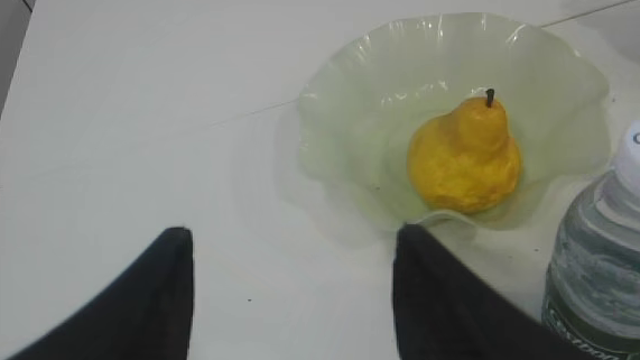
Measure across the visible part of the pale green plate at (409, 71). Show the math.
Physical size ≈ 20.7 cm
Opposite edges: (300, 121), (604, 121)
Size in pixels = 604 − 300 = 304 px
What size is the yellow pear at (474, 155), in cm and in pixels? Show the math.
Physical size ≈ 6.9 cm
Opposite edges: (416, 188), (511, 135)
Size in pixels = √((511 − 416)² + (188 − 135)²) = 109 px
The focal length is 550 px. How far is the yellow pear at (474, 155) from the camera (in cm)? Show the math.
Distance = focal length × physical size / size in pixels = 550 × 6.9 / 109 = 34.8 cm
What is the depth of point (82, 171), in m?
0.521
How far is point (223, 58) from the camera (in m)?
0.593
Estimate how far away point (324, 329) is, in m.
0.358
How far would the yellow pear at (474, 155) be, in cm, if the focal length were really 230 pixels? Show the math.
Distance = focal length × physical size / size in pixels = 230 × 6.9 / 109 = 14.6 cm
